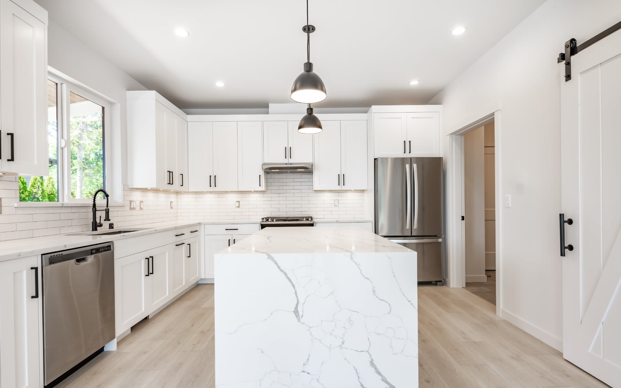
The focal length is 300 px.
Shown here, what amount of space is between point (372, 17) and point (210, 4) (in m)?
1.33

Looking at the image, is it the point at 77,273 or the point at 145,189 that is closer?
the point at 77,273

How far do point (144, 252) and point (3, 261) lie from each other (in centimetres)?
135

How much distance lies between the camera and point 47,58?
2.10 meters

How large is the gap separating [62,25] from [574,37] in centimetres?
407

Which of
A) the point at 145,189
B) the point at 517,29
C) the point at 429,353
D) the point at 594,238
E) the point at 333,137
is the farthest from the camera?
the point at 333,137

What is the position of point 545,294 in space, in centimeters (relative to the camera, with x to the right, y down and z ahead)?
(191, 82, 241)

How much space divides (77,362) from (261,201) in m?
3.14

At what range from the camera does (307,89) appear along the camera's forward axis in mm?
1891

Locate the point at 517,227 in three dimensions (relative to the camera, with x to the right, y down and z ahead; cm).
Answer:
(192, 31, 274)

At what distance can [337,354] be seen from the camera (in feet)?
5.24

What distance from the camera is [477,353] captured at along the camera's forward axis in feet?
7.45

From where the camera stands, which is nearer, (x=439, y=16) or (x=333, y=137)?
(x=439, y=16)

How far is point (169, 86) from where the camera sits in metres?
3.98

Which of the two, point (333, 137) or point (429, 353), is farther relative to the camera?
point (333, 137)

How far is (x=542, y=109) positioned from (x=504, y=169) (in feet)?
2.18

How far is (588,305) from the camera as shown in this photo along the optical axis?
196 cm

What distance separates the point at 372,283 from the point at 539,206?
1851 millimetres

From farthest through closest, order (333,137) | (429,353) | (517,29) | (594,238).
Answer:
(333,137)
(517,29)
(429,353)
(594,238)

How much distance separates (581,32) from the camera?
2078mm

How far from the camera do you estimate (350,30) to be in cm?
270

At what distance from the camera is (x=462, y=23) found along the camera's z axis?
2611mm

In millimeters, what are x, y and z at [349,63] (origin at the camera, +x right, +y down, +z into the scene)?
(438, -1478, 3361)
